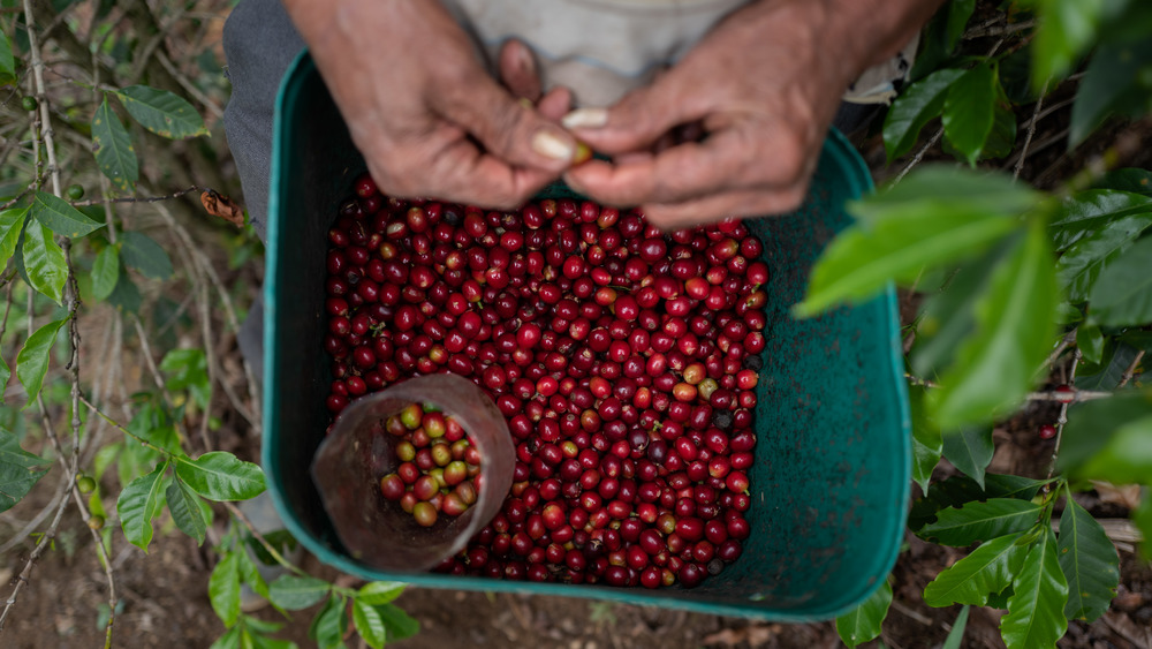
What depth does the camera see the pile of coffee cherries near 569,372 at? ~49 centimetres
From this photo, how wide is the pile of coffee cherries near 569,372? ~28 centimetres
